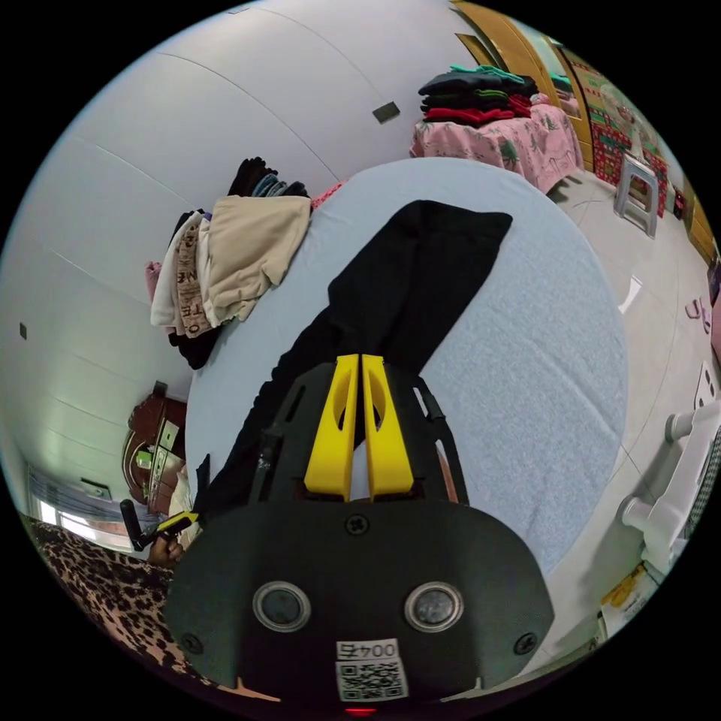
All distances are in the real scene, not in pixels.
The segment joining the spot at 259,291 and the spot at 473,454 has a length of 70.4 centimeters.
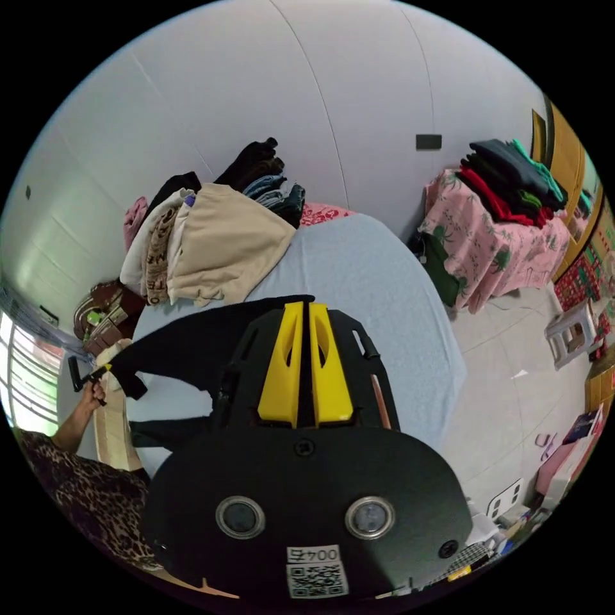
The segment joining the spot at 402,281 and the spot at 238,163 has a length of 61.5 centimeters.
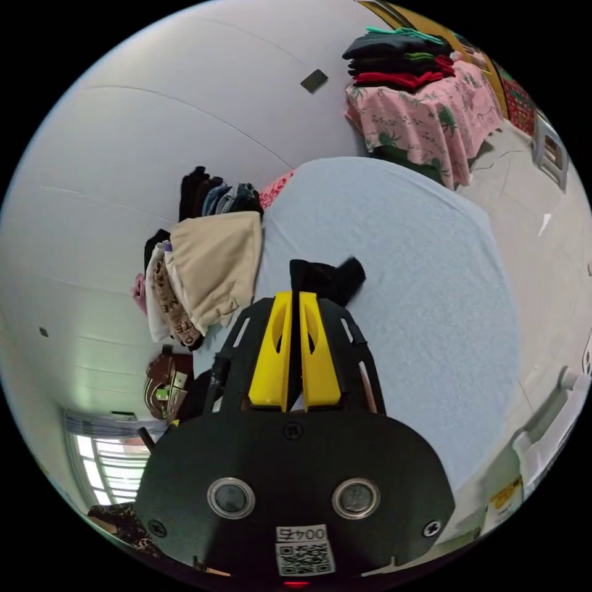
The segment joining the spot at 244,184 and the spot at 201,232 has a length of 29.3 centimeters.
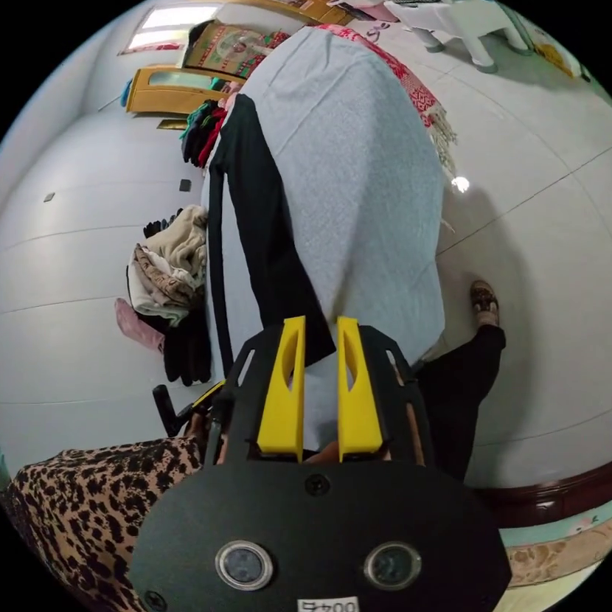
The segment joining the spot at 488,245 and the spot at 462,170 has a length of 39.8 centimeters.
